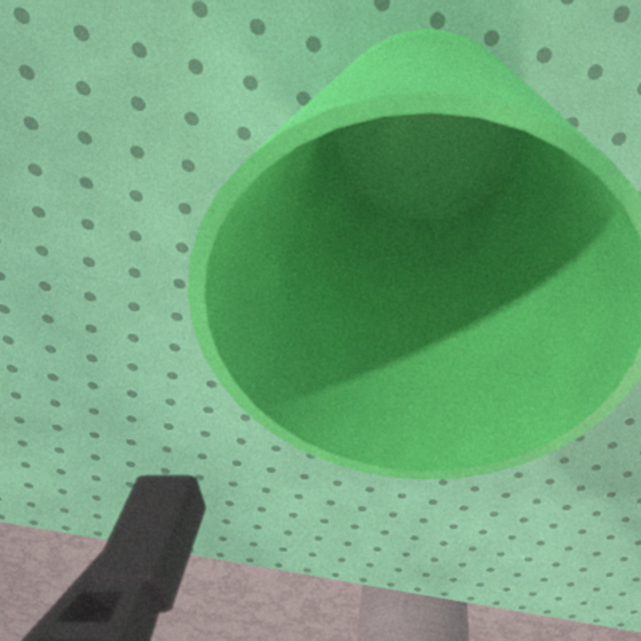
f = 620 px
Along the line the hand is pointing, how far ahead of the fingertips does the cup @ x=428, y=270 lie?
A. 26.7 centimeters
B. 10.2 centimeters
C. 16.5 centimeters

B

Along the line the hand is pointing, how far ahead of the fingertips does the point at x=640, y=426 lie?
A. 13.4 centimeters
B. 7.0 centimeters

A

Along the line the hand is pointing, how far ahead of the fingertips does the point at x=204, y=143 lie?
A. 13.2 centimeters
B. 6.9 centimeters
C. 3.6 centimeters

A

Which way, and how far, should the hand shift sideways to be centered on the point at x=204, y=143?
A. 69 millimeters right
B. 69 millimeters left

B

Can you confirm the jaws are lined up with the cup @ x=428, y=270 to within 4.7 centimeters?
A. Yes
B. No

A

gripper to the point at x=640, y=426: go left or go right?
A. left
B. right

B

